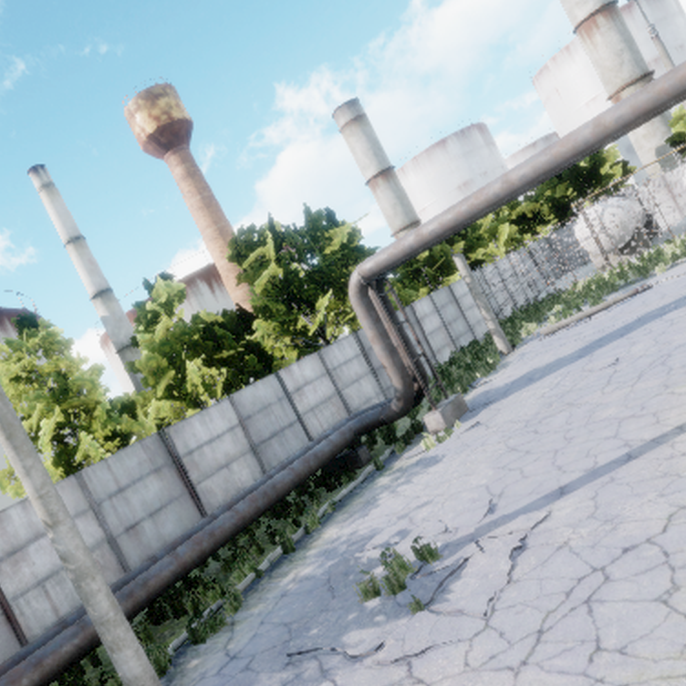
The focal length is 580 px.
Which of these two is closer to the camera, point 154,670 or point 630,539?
point 630,539

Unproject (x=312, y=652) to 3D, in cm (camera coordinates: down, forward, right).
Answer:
(425, 767, -43)

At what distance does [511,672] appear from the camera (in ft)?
18.7

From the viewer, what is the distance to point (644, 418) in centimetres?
1102

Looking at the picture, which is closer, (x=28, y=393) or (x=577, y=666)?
(x=577, y=666)

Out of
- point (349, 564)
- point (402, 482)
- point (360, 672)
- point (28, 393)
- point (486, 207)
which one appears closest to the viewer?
point (360, 672)

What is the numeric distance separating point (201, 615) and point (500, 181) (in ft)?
38.4

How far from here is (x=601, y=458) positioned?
1007 centimetres

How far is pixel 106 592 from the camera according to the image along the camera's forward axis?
7954mm

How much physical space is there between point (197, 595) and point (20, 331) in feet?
33.7

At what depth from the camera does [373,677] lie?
651cm

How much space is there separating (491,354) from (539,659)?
19626mm

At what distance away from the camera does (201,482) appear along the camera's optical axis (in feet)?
52.8

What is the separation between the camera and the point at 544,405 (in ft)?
48.9

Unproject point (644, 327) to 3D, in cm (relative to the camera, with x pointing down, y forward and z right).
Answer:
(-30, 1841, 843)

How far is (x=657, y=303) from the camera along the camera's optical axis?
21.1m

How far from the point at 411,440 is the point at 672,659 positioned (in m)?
12.9

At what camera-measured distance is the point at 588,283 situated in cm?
3403

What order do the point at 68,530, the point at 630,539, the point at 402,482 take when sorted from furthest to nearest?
the point at 402,482 → the point at 68,530 → the point at 630,539

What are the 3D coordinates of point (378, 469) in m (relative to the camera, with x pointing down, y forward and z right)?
(3.53, 16.02, 0.88)

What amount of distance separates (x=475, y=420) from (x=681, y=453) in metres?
7.85

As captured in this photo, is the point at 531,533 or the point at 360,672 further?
the point at 531,533

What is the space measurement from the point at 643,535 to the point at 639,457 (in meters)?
2.51
